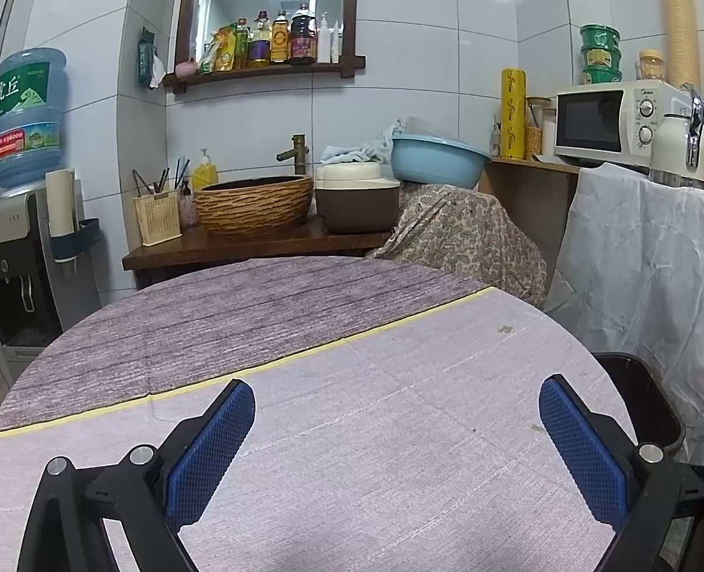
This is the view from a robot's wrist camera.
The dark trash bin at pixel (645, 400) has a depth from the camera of 50.0 centimeters.
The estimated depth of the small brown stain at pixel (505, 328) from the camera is 44.5 centimeters.
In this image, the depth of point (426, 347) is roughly 41.7 centimeters.
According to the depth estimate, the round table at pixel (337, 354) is 41.4 centimeters from the camera.
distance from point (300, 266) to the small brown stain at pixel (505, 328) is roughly 41.0 centimeters
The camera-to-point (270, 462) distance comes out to 26.3 centimeters.
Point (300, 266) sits 69.9 centimeters from the camera.
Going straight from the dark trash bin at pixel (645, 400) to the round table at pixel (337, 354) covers 61.5 centimeters.
